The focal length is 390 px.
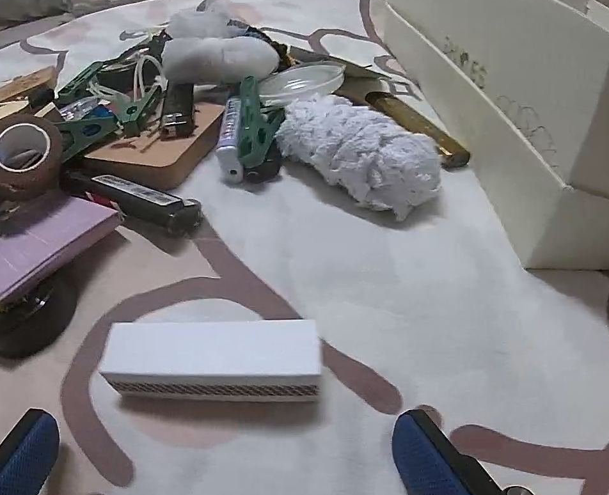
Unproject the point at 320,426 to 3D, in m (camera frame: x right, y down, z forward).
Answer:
(0.006, 0.054, 0.112)

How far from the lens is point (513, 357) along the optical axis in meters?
0.133

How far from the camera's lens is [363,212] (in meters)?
0.182

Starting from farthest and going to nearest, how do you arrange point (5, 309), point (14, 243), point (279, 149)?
point (279, 149), point (14, 243), point (5, 309)

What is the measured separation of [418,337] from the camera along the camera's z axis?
5.39 inches

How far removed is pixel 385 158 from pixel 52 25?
79.8cm

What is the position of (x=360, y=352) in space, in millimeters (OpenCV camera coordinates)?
(20, 35, 132)

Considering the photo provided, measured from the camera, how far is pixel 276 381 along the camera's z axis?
103 millimetres

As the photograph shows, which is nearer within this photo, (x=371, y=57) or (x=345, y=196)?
(x=345, y=196)

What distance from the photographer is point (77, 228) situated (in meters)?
0.146

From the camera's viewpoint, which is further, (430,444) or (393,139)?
(393,139)

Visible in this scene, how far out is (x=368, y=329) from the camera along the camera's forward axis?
0.138m

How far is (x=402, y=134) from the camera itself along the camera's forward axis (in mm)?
169

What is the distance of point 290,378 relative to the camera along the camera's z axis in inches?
4.05

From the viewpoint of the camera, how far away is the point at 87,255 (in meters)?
0.157

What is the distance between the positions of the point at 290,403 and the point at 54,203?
0.151 metres

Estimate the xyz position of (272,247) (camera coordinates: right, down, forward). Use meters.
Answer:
(-0.013, 0.000, 0.164)

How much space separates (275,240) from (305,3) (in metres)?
0.350

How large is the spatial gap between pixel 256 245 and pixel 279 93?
0.301 feet

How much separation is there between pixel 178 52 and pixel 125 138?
66 millimetres

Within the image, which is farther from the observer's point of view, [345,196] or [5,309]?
[345,196]

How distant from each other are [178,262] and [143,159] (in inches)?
2.58

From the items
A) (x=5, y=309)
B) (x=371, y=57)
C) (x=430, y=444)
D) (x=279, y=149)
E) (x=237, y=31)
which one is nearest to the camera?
(x=430, y=444)
